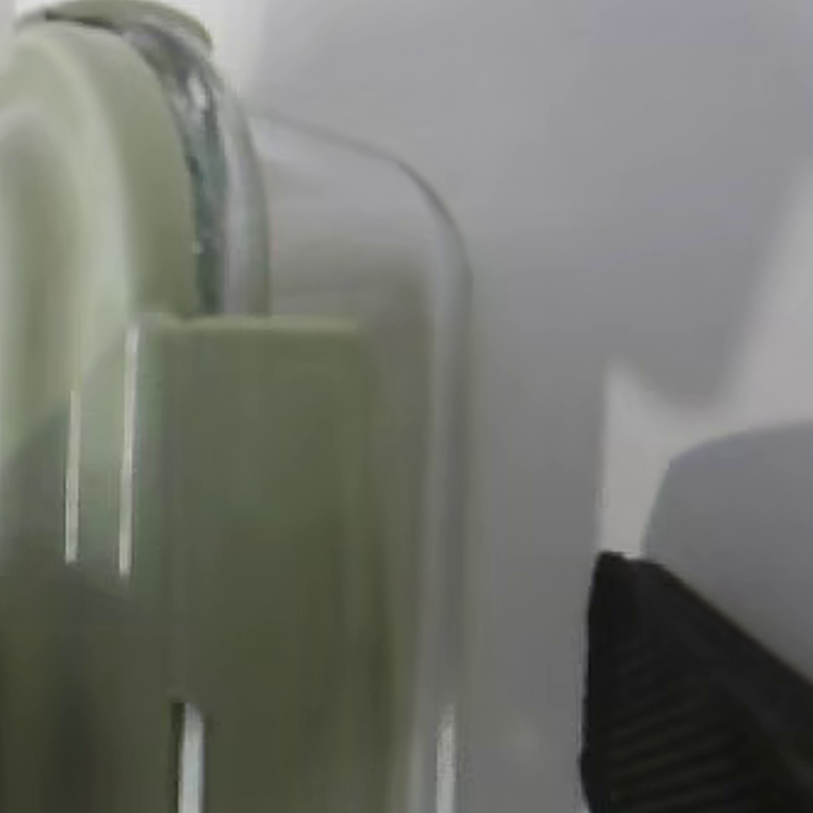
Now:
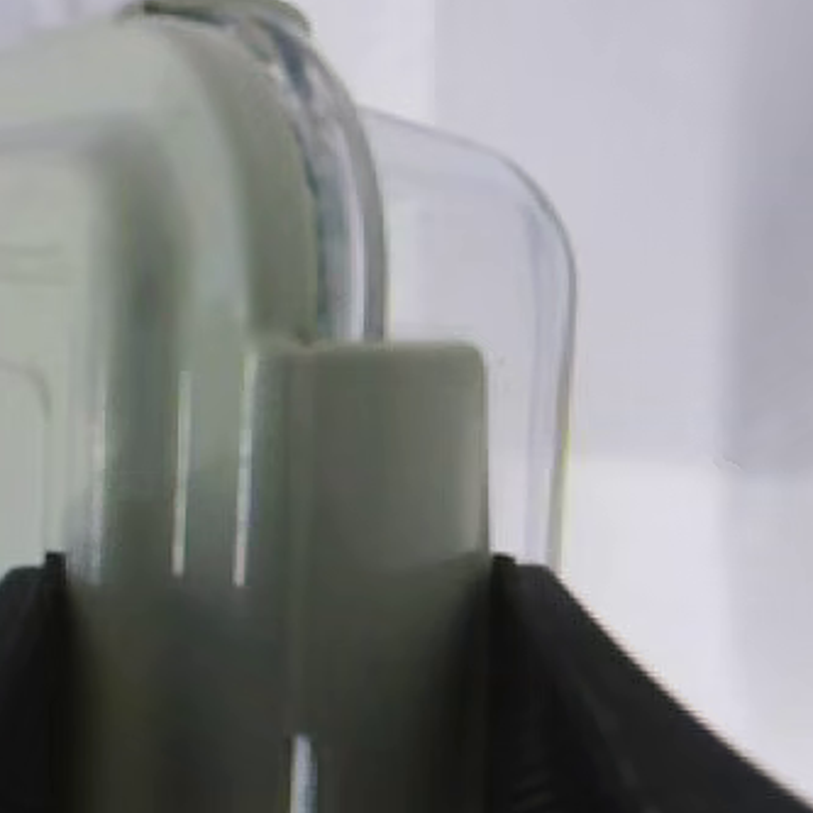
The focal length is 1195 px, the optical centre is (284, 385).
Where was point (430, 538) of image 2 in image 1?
moved
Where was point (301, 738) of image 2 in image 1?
moved
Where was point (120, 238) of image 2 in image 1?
moved
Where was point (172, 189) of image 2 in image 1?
moved
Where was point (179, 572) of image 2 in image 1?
moved
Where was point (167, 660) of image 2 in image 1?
moved
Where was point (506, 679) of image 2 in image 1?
on the gripper
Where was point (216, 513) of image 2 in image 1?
moved
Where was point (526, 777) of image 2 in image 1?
on the gripper
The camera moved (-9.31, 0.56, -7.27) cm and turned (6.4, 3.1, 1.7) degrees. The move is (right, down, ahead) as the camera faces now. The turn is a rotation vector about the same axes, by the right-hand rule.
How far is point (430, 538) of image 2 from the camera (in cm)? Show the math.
Match in image 1: it moved, so can't triangulate
Depth by eye ≈ 10.0 cm
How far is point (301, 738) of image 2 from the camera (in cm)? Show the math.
Match in image 1: it moved, so can't triangulate
Depth by eye ≈ 9.4 cm
